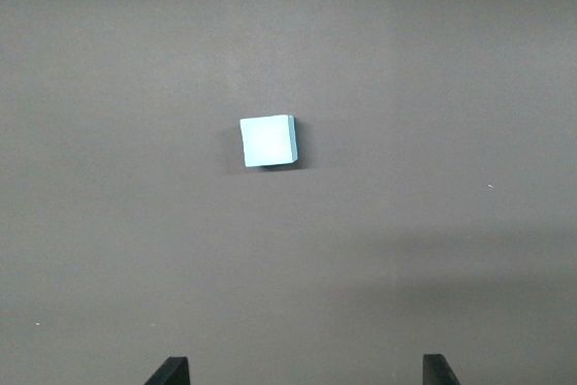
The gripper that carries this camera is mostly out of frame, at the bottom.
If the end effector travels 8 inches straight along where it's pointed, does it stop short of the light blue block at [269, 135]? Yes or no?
Yes.

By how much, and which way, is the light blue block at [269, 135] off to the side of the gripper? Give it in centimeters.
6.9 to the left

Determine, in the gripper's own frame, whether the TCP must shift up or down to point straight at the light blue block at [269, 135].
up

